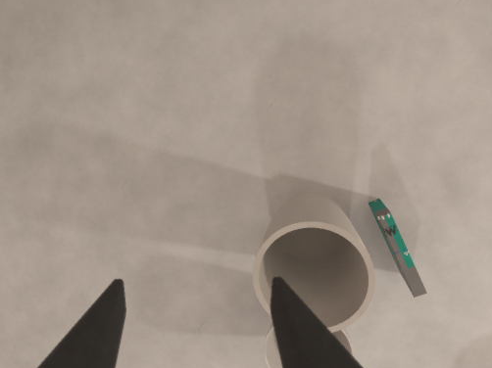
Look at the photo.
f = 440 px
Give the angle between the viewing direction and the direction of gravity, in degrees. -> 13
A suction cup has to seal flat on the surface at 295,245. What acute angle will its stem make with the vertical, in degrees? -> 0
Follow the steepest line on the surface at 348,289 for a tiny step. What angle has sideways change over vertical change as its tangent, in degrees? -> 2
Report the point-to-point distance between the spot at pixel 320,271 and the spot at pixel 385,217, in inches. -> 3
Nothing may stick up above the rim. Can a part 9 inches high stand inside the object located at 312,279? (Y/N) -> N
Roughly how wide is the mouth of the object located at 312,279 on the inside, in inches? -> 3
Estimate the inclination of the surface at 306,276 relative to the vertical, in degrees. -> 3
